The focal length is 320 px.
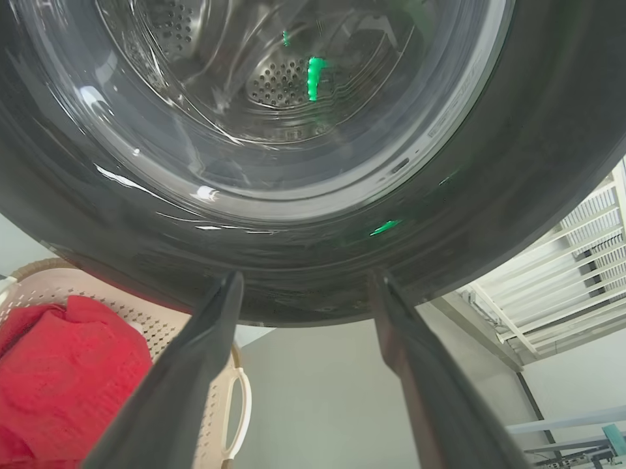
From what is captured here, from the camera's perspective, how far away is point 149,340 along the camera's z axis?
434mm

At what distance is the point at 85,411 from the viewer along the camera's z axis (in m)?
0.301

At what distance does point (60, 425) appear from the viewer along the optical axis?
0.284 m

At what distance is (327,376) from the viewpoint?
0.839 metres

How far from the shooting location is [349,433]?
2.617ft

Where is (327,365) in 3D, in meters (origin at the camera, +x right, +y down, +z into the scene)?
(0.042, 0.369, 0.871)

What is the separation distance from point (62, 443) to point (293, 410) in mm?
482

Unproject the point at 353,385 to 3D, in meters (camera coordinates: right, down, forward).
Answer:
(0.123, 0.457, 0.926)

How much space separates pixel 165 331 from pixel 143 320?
3.4 centimetres

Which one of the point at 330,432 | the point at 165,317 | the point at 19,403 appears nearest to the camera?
the point at 19,403

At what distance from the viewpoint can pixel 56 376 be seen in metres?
0.295

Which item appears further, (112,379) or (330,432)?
(330,432)

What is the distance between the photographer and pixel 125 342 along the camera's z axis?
0.346m

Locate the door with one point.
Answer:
(539,162)

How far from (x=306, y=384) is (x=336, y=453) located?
0.174m

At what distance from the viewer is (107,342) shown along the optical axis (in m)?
0.334
